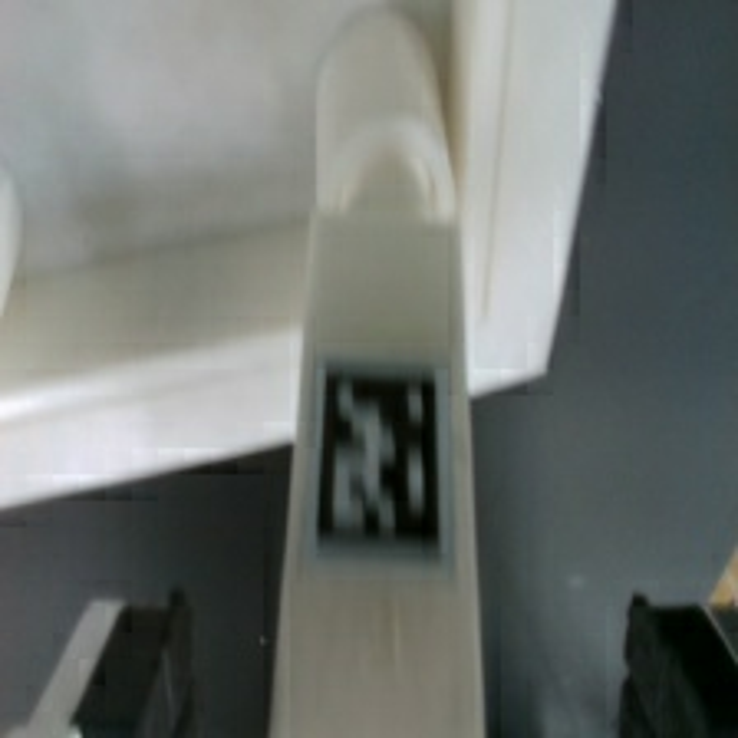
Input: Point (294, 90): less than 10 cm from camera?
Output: no
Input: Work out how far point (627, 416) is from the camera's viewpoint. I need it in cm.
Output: about 22.4 cm
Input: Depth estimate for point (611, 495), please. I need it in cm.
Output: about 25.1 cm
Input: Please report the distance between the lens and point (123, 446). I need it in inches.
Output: about 6.0 in
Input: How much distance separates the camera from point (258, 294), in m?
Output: about 0.146 m
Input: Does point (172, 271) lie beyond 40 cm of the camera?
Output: no
